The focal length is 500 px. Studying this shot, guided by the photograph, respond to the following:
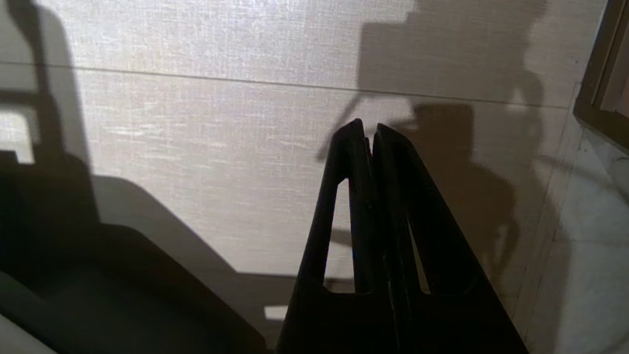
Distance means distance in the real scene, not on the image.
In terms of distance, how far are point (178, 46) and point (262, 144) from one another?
0.351 ft

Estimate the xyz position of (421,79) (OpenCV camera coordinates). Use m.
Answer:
(0.090, -0.081, 0.416)

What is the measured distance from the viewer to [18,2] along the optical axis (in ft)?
1.34

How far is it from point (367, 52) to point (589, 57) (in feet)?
0.59

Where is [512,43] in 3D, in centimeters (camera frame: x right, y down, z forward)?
(16.0, -10.8, 39.9)

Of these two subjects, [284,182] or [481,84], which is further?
[284,182]

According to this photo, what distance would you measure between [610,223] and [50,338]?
463mm

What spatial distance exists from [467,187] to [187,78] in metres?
0.26

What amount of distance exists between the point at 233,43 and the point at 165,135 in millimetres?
105

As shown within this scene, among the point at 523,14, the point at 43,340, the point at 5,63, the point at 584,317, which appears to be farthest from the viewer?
the point at 584,317

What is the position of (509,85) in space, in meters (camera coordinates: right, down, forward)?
(0.163, -0.077, 0.413)

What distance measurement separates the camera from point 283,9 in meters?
0.40

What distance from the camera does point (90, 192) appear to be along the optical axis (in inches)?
18.89

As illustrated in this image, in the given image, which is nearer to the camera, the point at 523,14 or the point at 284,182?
the point at 523,14

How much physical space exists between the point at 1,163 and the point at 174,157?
16.2 centimetres

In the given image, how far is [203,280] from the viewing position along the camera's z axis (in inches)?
20.24

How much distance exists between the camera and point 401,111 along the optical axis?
16.85 inches

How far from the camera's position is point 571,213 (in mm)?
461

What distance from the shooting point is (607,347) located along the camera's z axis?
528 millimetres

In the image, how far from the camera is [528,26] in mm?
393

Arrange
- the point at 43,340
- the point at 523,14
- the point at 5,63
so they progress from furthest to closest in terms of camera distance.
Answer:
the point at 5,63
the point at 523,14
the point at 43,340

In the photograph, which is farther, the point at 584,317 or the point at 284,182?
the point at 584,317

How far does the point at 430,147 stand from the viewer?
0.44m
